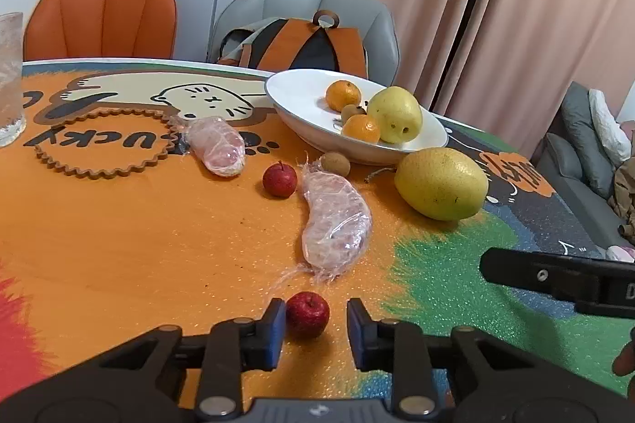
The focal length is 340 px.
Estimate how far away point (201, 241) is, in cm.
21.3
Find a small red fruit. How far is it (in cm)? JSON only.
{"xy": [308, 314], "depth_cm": 16.9}
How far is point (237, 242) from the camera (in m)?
0.220
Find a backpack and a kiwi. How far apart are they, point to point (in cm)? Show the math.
Backpack: at (303, 44), depth ≈ 71.3 cm
Kiwi: at (337, 163), depth ≈ 28.5 cm
Difference in the image plane ≈ 37.0 cm
Depth difference = 71.3 - 28.5 = 42.8 cm
Straight-line distance = √(difference in the image plane² + depth difference²) = √(37.0² + 42.8²) = 56.6 cm
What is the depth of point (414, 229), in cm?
27.7
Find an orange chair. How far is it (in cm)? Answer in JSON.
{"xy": [102, 12], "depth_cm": 72.6}
